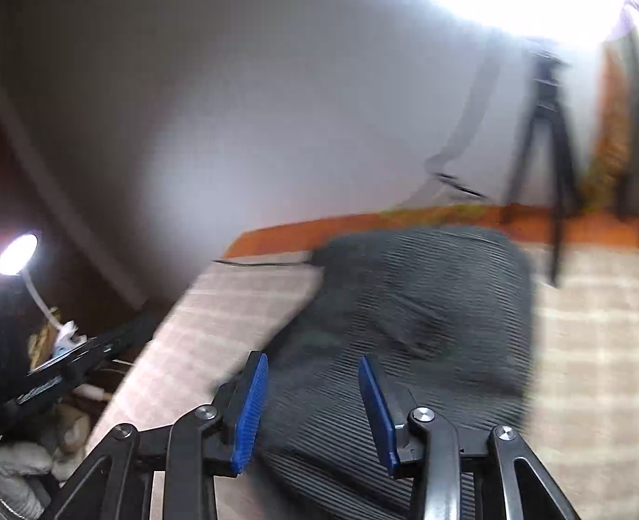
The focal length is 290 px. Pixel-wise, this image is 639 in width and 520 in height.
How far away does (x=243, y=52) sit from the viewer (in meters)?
0.31

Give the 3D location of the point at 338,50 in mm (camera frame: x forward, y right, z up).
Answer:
(277, 25, 250)

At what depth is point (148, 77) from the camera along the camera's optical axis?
38.9 centimetres

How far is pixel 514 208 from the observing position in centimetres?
32.2

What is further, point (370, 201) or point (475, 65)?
point (370, 201)

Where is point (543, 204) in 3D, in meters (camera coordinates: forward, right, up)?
(0.306, 0.313, 0.081)

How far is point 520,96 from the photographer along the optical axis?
0.732ft

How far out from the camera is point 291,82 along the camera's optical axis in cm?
33.6

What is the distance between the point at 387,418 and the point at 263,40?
0.40m

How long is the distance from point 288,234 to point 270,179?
0.11 metres

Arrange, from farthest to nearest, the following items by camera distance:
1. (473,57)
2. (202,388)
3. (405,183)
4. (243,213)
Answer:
(243,213)
(405,183)
(202,388)
(473,57)

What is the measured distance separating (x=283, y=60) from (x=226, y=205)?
373mm

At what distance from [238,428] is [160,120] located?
609mm

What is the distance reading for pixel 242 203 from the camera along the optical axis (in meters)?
0.58

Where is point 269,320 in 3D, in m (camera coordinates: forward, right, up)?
(0.328, -0.058, -0.070)

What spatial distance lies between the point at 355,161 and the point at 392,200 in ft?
0.27

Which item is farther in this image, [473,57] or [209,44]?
[209,44]

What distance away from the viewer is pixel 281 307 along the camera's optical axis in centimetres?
33.6

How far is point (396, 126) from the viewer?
1.115ft

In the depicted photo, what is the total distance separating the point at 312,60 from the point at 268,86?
0.274 ft

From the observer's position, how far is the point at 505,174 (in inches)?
12.20

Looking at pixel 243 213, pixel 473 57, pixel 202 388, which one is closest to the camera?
pixel 473 57

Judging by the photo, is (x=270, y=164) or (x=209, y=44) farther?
(x=270, y=164)
